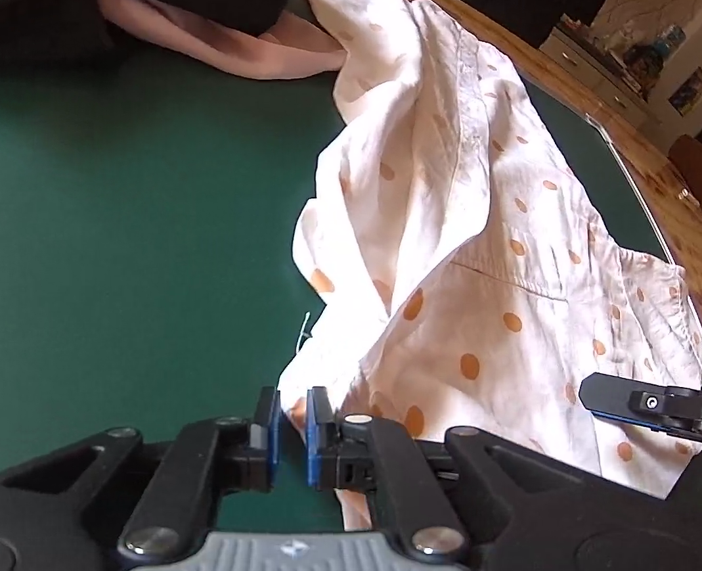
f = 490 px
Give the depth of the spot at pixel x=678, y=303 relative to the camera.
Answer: Roughly 41.6cm.
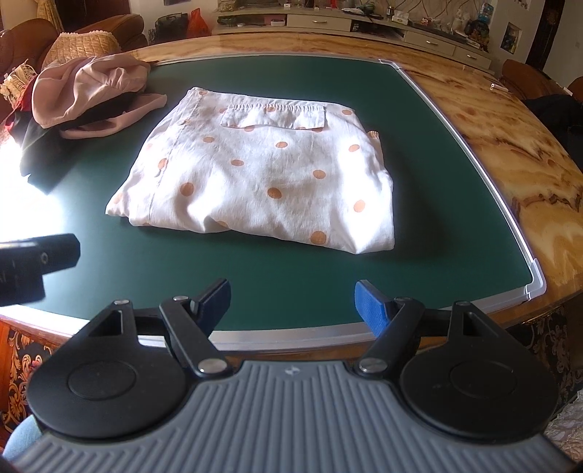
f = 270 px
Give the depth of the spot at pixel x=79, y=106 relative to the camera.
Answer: Roughly 28.4cm.
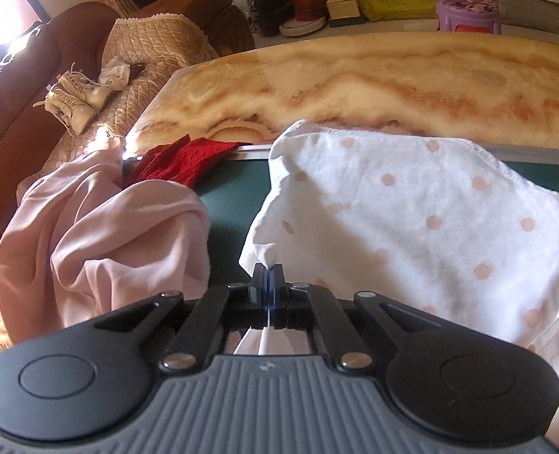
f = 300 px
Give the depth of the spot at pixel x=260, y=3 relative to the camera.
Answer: Roughly 143.1cm.
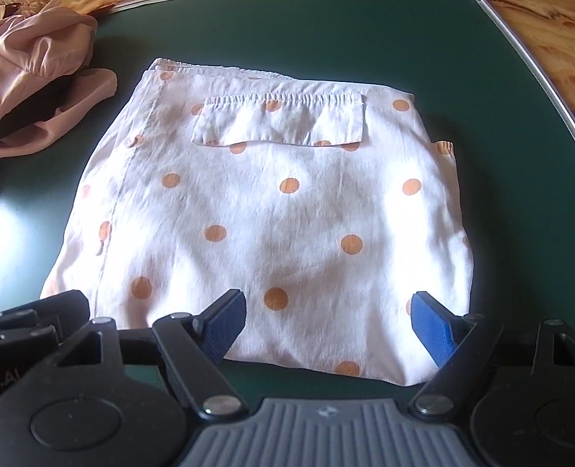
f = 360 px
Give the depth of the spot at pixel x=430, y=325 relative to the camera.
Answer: Roughly 11.5cm.
